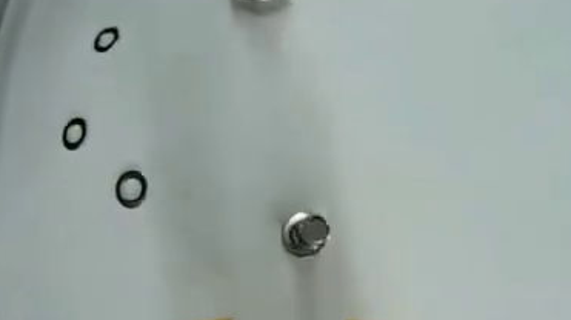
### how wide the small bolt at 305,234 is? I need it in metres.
0.021m.

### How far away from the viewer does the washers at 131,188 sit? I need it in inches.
6.0in.

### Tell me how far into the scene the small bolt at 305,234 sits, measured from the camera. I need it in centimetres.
14.1cm.

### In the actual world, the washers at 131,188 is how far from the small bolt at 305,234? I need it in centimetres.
8.8cm.

